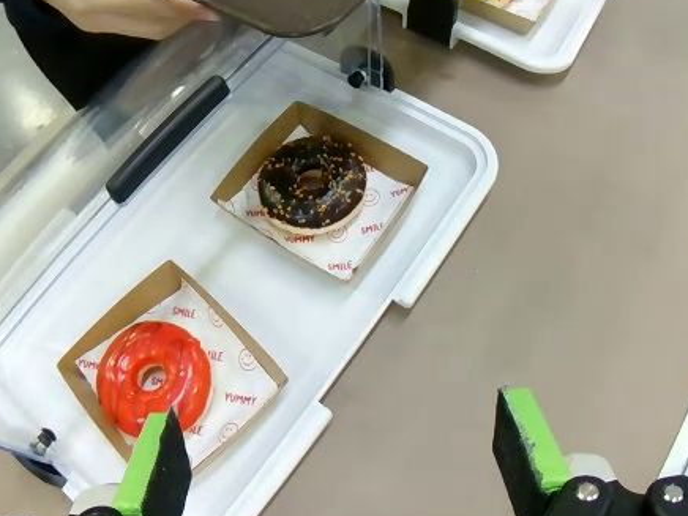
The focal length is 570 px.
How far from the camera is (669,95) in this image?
55.6cm

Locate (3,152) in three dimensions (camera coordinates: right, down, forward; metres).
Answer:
(-1.160, -0.354, 1.689)

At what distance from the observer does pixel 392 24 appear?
0.60 m

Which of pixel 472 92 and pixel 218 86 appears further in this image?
pixel 472 92

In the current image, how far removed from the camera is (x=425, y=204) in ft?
1.63

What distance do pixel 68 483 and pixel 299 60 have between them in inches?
17.62

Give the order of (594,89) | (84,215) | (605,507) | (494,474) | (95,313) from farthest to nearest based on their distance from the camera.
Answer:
1. (594,89)
2. (95,313)
3. (494,474)
4. (84,215)
5. (605,507)

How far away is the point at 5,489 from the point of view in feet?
1.33

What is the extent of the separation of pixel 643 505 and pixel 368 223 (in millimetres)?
402

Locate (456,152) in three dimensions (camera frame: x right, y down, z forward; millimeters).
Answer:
(104, -96, 510)

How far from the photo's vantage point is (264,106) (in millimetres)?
551

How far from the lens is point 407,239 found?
48.3 centimetres

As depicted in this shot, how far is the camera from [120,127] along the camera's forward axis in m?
0.33

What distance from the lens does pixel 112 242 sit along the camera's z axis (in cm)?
49.1

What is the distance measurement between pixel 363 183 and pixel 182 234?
0.545 feet

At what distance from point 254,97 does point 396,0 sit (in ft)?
0.63

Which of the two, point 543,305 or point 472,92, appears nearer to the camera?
point 543,305

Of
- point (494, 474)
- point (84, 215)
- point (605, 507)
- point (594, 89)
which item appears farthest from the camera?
point (594, 89)

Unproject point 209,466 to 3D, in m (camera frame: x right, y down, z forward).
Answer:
(-0.100, 0.157, 0.403)

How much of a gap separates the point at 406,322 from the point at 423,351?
2.8 centimetres

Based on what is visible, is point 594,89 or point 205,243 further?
point 594,89

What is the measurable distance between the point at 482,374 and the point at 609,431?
0.12 metres

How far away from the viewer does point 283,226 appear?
0.47m
